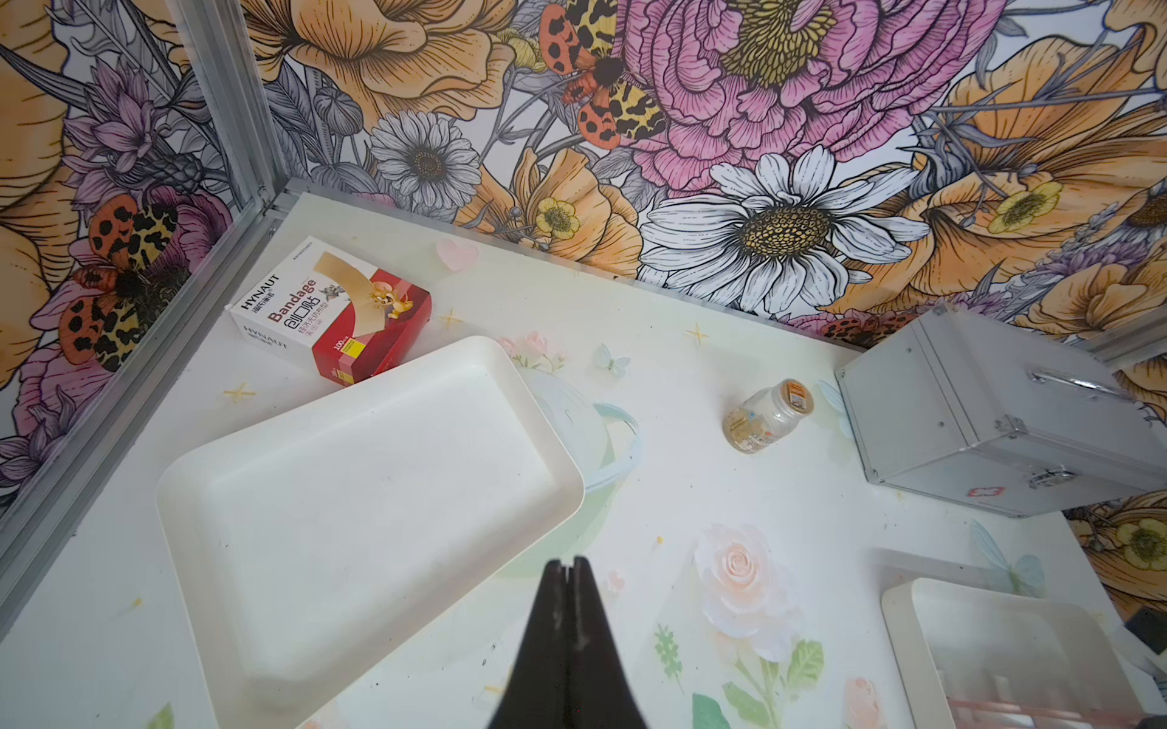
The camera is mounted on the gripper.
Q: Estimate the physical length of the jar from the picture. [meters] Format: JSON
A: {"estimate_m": 0.102}
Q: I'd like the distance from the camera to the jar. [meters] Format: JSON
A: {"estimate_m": 0.443}
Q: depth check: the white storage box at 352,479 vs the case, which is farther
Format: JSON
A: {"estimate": "case"}
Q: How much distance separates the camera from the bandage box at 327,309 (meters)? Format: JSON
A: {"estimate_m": 0.375}
